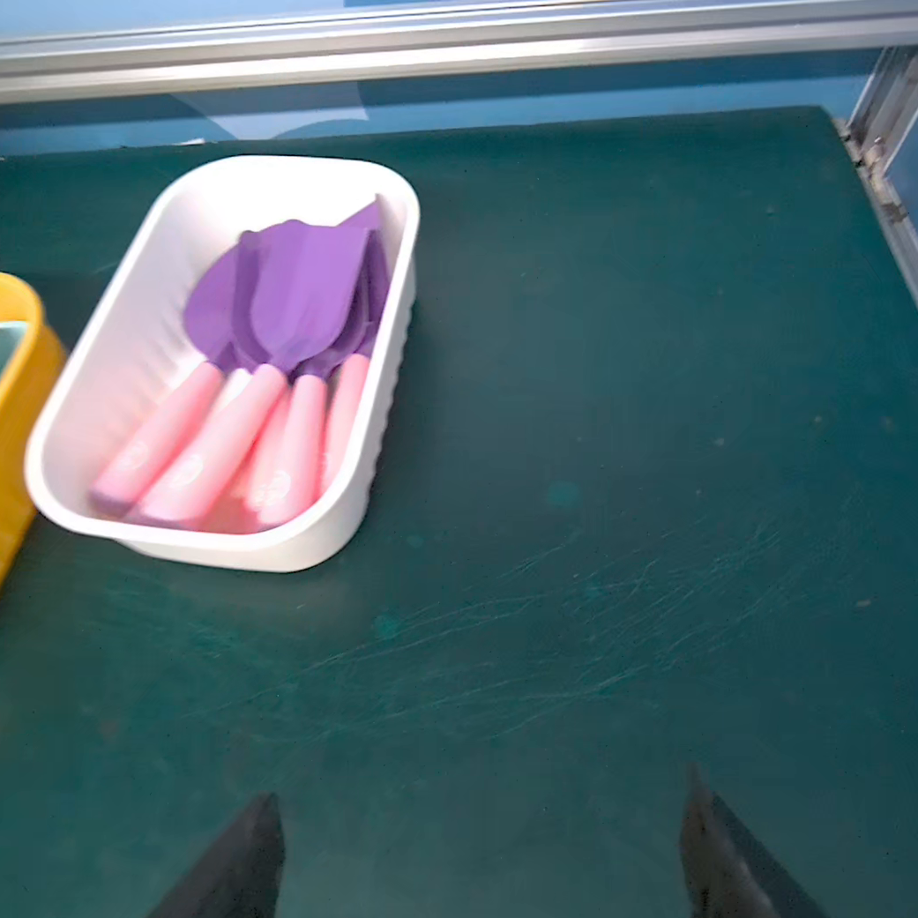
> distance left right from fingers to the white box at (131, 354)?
20.5cm to the left
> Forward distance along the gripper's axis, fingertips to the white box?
Approximately 28.8cm
